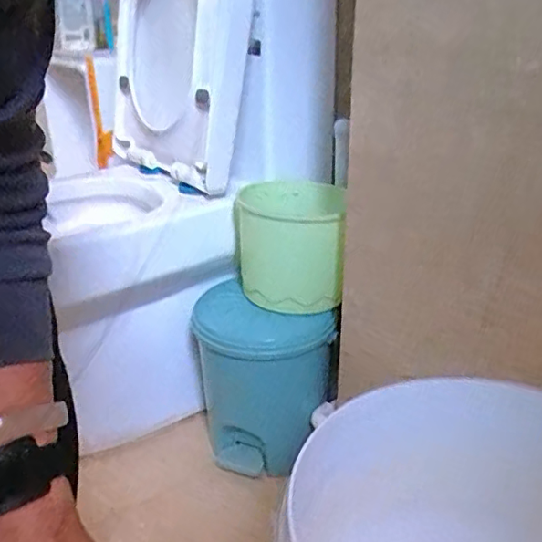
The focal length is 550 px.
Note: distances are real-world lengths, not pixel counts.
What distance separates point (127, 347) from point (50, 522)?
663 mm

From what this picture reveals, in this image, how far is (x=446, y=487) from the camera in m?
0.508

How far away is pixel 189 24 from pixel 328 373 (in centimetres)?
53.2

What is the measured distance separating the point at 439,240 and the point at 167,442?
0.565 metres

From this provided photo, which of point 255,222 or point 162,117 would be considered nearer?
point 255,222

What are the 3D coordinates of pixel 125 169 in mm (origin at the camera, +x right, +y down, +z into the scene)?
(-258, -181, 983)

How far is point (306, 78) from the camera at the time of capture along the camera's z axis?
0.801 metres

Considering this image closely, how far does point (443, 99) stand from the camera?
0.511m

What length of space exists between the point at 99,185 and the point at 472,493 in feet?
2.507

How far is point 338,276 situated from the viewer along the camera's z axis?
0.752 metres

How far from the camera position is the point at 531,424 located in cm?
47.1

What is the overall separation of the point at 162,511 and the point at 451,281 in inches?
21.03

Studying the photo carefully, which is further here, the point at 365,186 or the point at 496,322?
the point at 365,186

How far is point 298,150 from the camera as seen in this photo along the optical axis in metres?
0.883

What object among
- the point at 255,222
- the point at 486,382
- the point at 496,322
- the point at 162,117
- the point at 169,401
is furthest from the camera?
the point at 169,401

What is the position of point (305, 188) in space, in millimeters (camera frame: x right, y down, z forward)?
(52, -126, 845)

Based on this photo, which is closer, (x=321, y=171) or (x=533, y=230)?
(x=533, y=230)

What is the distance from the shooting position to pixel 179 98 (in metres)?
0.821

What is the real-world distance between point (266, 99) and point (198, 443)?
56.5 cm

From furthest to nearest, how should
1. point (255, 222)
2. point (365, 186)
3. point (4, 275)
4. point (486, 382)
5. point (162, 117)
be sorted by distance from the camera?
1. point (162, 117)
2. point (255, 222)
3. point (365, 186)
4. point (486, 382)
5. point (4, 275)

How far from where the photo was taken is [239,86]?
2.608ft

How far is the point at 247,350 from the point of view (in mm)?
770

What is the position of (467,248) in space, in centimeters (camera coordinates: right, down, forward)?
(21.3, -2.4, 60.0)
